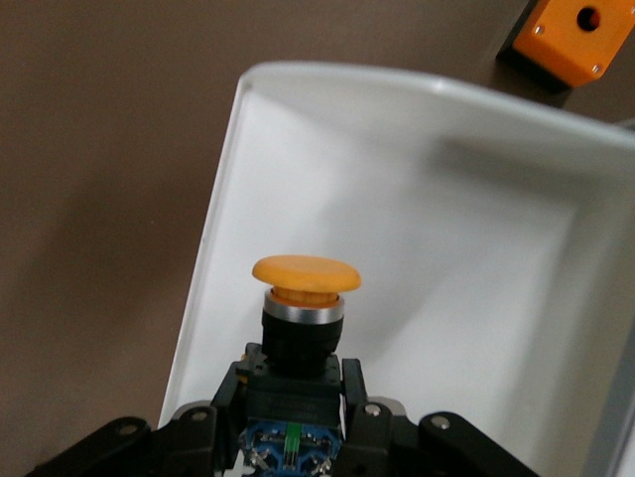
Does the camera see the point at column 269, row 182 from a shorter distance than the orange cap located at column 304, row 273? no
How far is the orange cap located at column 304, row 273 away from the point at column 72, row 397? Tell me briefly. Approximately 41.9cm.
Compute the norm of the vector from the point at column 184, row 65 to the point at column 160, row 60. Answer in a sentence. I'd say 2.4cm.
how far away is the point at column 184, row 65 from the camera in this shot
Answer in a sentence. The camera is 38.1cm from the point at column 184, row 65.
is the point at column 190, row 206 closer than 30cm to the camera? no
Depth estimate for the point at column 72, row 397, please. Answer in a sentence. That's 41.8cm.
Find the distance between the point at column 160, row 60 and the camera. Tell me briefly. 37.9cm, roughly.
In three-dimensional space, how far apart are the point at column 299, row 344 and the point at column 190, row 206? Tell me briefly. roughly 30.2cm
